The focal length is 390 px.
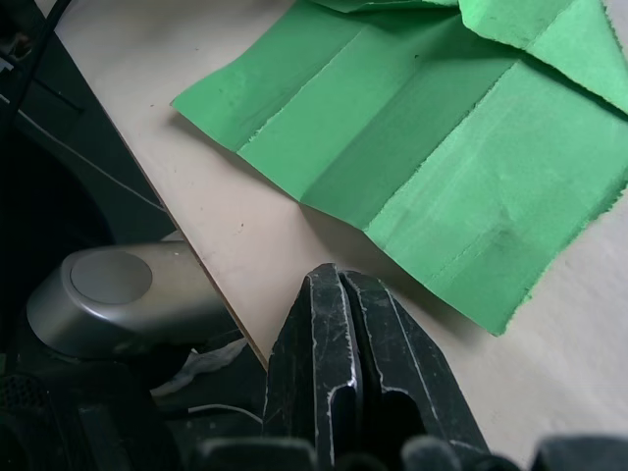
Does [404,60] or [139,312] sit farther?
[139,312]

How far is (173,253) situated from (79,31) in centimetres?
17.9

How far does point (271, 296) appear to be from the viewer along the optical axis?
11.0 cm

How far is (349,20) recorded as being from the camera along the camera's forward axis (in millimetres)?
147

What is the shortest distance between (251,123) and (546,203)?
96 mm

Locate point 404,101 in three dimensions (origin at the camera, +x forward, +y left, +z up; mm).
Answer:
(118, -28, 41)

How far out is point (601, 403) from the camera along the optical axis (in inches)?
3.18

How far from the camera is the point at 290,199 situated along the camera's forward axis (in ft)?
0.404

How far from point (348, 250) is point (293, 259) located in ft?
0.055

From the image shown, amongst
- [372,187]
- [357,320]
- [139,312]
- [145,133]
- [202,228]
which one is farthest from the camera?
[139,312]

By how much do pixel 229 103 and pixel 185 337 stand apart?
235mm

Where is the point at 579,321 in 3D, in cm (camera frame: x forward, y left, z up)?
(8.9, -6.3, -2.1)

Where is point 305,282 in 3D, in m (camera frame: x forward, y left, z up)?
(0.084, 0.002, -0.011)

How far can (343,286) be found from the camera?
82 millimetres

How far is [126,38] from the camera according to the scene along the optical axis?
0.184 metres

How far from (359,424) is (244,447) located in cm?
2.0

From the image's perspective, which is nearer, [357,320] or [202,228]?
[357,320]

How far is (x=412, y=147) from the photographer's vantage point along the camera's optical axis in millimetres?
105

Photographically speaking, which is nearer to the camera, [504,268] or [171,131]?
[504,268]

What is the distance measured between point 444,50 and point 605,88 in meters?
0.046

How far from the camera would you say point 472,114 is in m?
0.102

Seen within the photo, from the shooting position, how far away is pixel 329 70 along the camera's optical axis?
0.137 metres

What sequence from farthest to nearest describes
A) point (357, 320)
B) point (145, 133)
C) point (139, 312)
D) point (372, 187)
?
point (139, 312)
point (145, 133)
point (372, 187)
point (357, 320)
